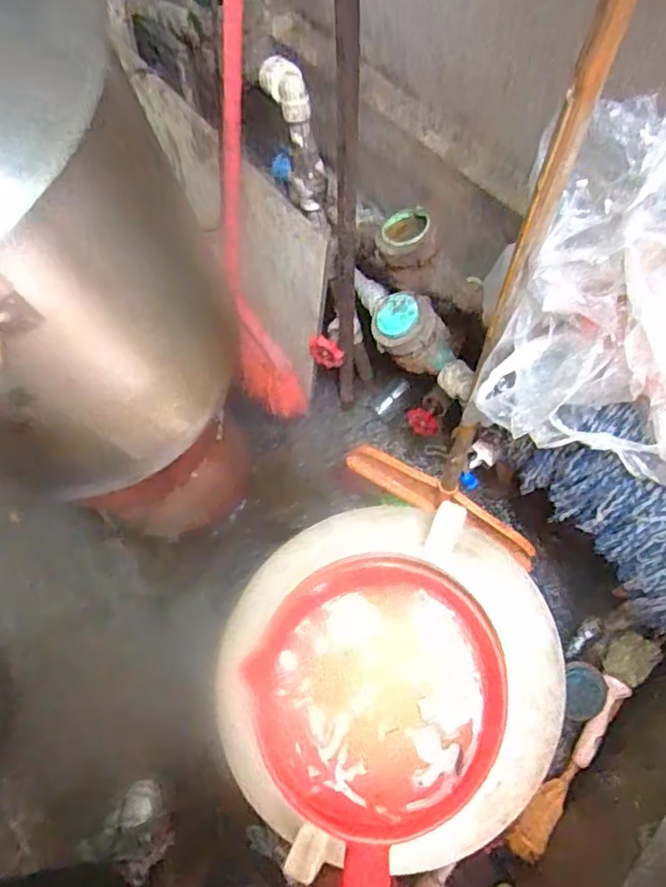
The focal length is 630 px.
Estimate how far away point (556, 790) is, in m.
0.85
